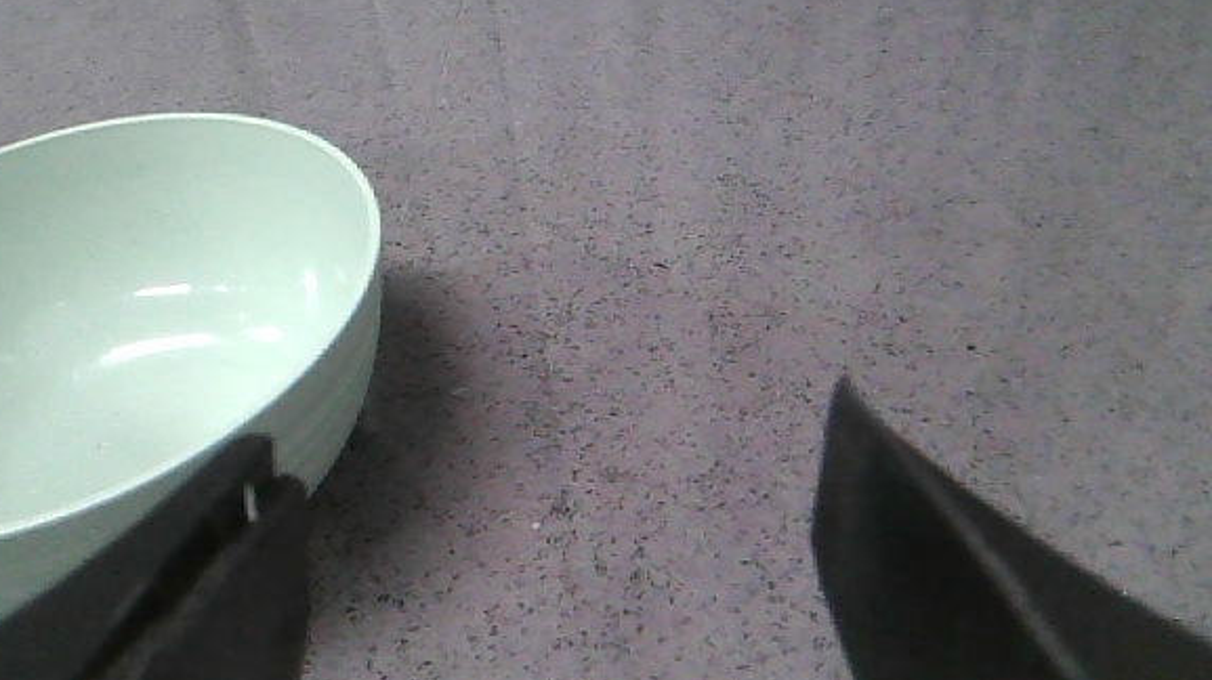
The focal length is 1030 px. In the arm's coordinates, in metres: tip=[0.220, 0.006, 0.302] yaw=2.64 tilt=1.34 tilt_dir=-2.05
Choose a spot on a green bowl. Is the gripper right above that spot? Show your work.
Green bowl: pixel (108, 299)
Where the gripper would land: below the picture
Error right in the picture ≈ -0.190 m
Error up in the picture ≈ 0.243 m
Picture right, in the arm's axes = (cos(yaw), sin(yaw)) = (cos(2.64), sin(2.64)) = (-0.877, 0.481)
Picture up, in the arm's axes = (-sin(yaw), cos(yaw)) = (-0.481, -0.877)
Move = error right * picture right + error up * picture up = -0.190 * (-0.877, 0.481) + 0.243 * (-0.481, -0.877) = (0.050, -0.305) m
New position = tip + move = (0.220, 0.006) + (0.050, -0.305) = (0.270, -0.299) m
Length of the move = sqrt(0.050^2 + (-0.305)^2) = 0.309 m
Lined up (within 0.02 m)? 0.309 >= 0.02, so no
